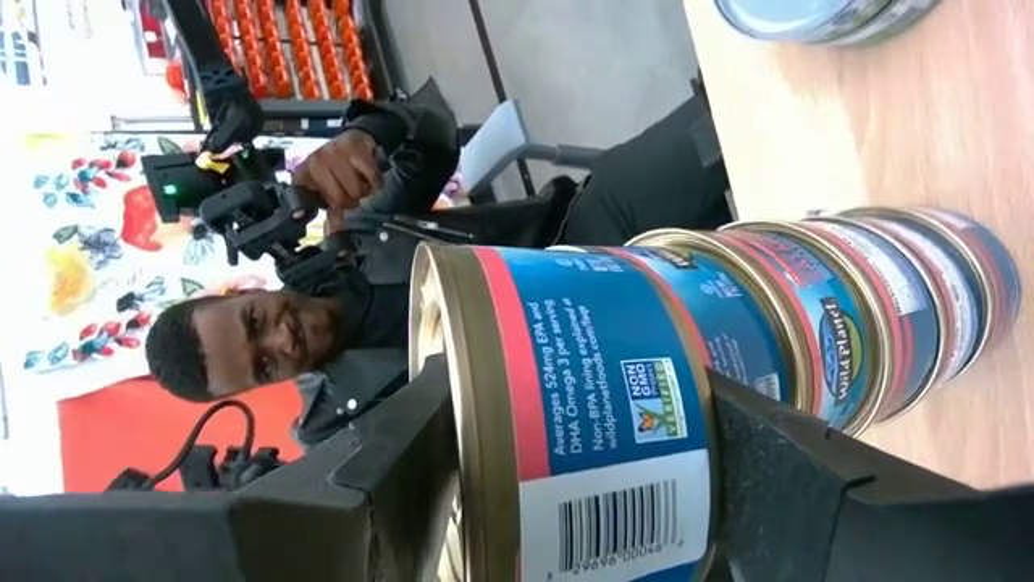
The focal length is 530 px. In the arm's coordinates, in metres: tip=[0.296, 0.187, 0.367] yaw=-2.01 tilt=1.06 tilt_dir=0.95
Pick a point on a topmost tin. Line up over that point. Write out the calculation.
Topmost tin: pixel (564, 437)
Going straight down, the gripper lands at: (986, 293)
Error right in the image ≈ 0.023 m, after correcting for the viewing angle (in raw pixels, the point is left of the landing spot)
Error up in the image ≈ 0.003 m
Image right, in the arm's axes = (cos(yaw), sin(yaw)) = (cos(-2.01), sin(-2.01)) = (-0.425, -0.905)
Image up, in the arm's axes = (-sin(yaw), cos(yaw)) = (0.905, -0.425)
Move = error right · image right + error up · image up = 0.023 · (-0.425, -0.905) + 0.003 · (0.905, -0.425) = (-0.007, -0.022) m
Target = tip + move = (0.296, 0.187) + (-0.007, -0.022) = (0.289, 0.165) m
Length of the move = √((-0.007)² + (-0.022)²) = 0.023 m
Lined up to begin with (within 0.02 m)? 0.023 ≥ 0.02, so no
